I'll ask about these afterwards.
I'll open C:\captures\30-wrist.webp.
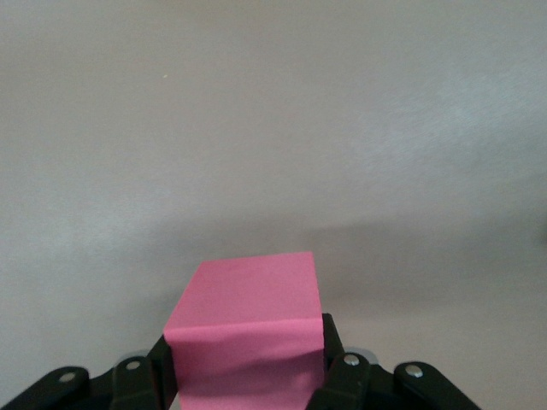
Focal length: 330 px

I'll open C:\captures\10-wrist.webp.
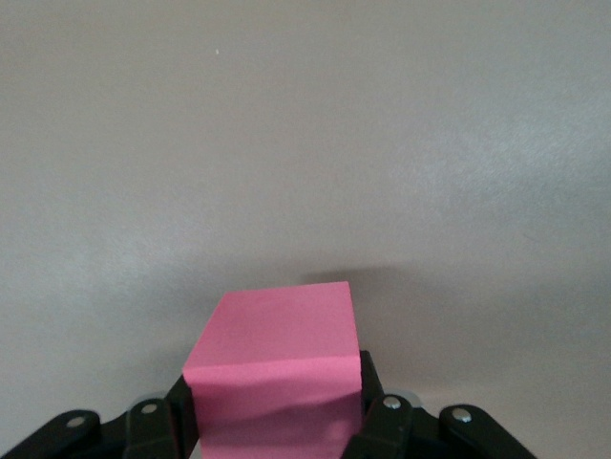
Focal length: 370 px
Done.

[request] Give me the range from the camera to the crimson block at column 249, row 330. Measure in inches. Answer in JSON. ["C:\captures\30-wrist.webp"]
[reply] {"result_in": 4.4}
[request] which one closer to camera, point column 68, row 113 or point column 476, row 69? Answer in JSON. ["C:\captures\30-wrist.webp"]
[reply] {"result": "point column 476, row 69"}
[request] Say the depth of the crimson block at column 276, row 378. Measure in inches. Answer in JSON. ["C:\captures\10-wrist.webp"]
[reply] {"result_in": 4.6}
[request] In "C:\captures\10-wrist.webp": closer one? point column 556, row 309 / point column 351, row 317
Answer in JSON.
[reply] {"result": "point column 351, row 317"}
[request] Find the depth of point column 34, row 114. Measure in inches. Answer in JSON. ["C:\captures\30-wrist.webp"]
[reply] {"result_in": 11.1}
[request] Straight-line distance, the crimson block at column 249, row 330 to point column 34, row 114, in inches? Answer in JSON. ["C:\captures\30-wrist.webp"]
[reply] {"result_in": 11.4}
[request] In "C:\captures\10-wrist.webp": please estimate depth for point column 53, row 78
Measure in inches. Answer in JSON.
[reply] {"result_in": 9.6}
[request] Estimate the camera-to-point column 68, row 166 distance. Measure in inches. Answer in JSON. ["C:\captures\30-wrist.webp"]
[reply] {"result_in": 11.1}
